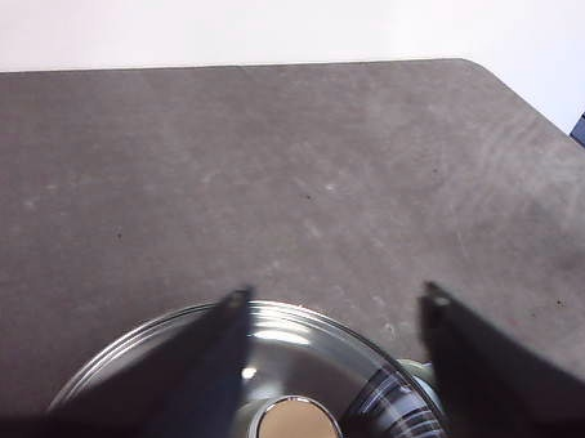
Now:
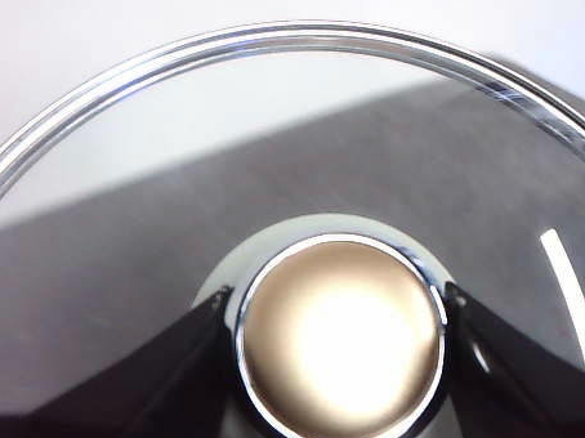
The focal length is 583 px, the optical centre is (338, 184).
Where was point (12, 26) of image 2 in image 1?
out of view
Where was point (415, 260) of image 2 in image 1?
moved
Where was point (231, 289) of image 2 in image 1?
on the gripper
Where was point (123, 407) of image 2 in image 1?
on the gripper
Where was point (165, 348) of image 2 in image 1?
on the gripper
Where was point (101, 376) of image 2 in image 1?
on the gripper
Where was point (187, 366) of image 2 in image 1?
on the gripper
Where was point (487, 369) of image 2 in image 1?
on the gripper
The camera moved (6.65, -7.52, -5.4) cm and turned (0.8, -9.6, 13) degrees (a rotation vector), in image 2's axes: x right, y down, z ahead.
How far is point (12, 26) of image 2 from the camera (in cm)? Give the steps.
Match in image 1: out of view, so can't triangulate
Depth by eye ~ 62.7 cm
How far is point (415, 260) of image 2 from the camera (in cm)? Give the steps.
Match in image 1: it moved, so can't triangulate
Depth by eye ~ 12.1 cm
